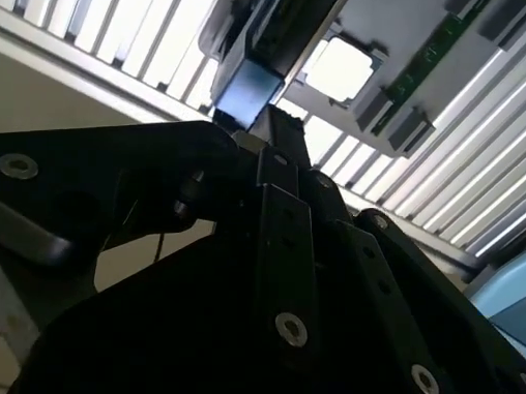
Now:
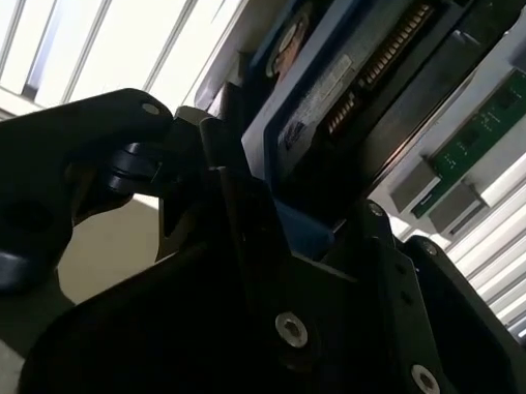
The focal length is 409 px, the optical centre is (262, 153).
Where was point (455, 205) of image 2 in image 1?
[408, 127]
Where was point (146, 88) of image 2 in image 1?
[160, 33]
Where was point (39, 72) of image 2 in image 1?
[78, 22]
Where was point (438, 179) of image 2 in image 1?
[391, 103]
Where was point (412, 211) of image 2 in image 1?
[372, 131]
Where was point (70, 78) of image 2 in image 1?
[102, 25]
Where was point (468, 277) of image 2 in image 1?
[429, 199]
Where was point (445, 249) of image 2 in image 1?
[408, 173]
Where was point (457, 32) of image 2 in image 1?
out of view
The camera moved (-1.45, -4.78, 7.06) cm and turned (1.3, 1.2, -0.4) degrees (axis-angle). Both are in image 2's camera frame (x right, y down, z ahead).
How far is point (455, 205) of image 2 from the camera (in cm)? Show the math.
Match in image 1: (408, 127)
Lens distortion: small
Without the rotation = (408, 127) rotated by (-1.3, -1.2, 0.4) degrees = (398, 137)
Disparity in y = 137 - 205 = -68 px
Pixels from centre = 137 - 153 = -16 px
Depth = (focal length · move down - pixels from centre · move ahead) / disparity = (409 · (-4.78) - (-16) · 7.06) / (-68) = (-1955.02 - (-112.96)) / (-68) = -1842.06 / (-68) = 27.1 cm
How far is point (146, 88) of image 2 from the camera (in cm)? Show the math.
Match in image 1: (160, 33)
Lens distortion: small
Without the rotation = (160, 33) rotated by (-1.3, -1.2, 0.4) degrees = (152, 42)
Disparity in y = 42 - 88 = -46 px
Pixels from centre = 42 - 153 = -111 px
Depth = (focal length · move down - pixels from centre · move ahead) / disparity = (409 · (-4.78) - (-111) · 7.06) / (-46) = (-1955.02 - (-783.66)) / (-46) = -1171.36 / (-46) = 25.5 cm
